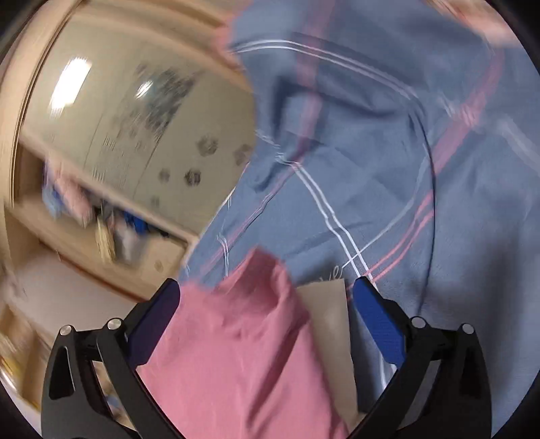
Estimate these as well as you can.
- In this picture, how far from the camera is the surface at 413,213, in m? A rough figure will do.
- Approximately 0.17 metres.
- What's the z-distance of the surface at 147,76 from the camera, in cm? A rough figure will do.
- About 65 centimetres.
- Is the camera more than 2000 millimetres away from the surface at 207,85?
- No.
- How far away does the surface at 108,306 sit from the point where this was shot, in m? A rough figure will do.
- Close to 1.57 metres.
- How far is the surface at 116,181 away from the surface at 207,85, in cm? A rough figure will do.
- Looks like 65 centimetres.
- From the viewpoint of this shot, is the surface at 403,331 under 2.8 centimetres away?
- No.
